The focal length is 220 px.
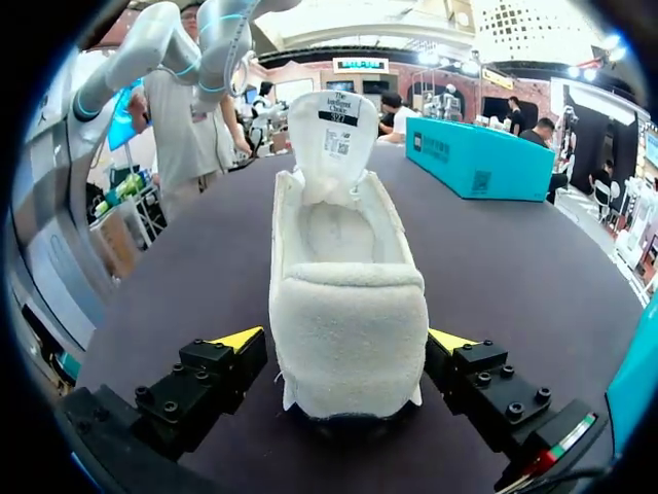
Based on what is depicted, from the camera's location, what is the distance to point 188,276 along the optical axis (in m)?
0.236

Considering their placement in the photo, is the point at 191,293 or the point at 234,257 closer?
the point at 191,293

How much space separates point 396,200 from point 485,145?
0.684 feet

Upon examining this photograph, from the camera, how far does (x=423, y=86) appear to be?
4.477 m

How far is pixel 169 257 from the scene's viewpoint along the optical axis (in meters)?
0.275

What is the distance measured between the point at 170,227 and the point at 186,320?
0.313 metres

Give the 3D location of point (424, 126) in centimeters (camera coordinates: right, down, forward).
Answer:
(20.9, -33.1, 46.6)

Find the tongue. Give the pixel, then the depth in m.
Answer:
(331,130), 0.153 m

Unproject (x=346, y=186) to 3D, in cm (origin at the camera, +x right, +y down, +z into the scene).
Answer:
(0.2, -5.2, 16.6)

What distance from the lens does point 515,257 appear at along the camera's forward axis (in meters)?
0.224

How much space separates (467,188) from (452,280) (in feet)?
0.810

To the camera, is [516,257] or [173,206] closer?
[516,257]

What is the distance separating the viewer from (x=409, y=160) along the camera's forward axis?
613mm

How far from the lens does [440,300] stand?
0.621ft

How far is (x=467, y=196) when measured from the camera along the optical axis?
364mm

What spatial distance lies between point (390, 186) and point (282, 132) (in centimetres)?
235.7

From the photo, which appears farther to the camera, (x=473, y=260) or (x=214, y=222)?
(x=214, y=222)

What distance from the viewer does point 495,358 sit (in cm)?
6.0
